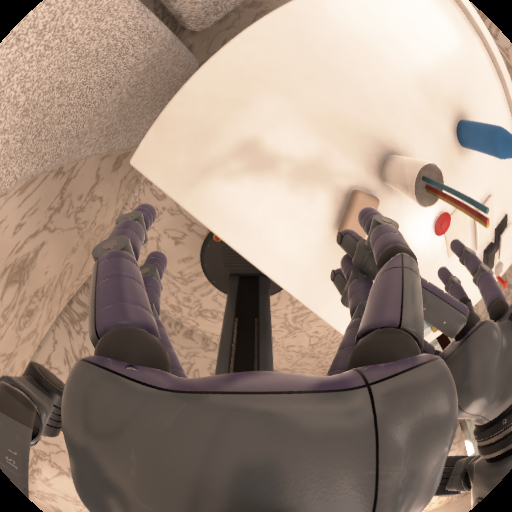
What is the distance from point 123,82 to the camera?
0.265 metres

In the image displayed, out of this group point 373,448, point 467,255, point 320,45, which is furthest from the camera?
point 320,45

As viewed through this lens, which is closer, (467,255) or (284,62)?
(467,255)

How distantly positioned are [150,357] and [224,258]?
1118 millimetres

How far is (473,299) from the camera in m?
0.498

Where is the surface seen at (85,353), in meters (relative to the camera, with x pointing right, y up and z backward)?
(-1.281, -0.732, -0.992)

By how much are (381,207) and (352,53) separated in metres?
0.287

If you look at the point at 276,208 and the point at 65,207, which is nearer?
the point at 276,208

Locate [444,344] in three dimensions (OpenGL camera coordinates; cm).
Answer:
(126.4, -59.3, -82.4)

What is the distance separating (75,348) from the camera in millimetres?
947

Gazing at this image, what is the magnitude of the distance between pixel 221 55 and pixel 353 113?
0.225m

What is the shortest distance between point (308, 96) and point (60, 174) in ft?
2.373

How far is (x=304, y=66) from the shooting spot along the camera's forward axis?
0.200m

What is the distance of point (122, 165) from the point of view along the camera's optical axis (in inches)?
30.93

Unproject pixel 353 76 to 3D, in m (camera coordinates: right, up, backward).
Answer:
(0.154, 0.284, -0.199)

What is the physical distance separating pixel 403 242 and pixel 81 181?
0.926 metres

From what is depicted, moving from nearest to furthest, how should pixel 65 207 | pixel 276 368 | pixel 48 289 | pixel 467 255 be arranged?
1. pixel 467 255
2. pixel 65 207
3. pixel 48 289
4. pixel 276 368

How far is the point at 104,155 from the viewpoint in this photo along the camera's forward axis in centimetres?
57.1

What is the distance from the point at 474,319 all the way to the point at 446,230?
43.3cm

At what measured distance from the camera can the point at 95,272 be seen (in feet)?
0.203

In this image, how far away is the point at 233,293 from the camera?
1062 millimetres

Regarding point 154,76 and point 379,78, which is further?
point 154,76

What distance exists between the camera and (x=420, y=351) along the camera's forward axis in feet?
0.122
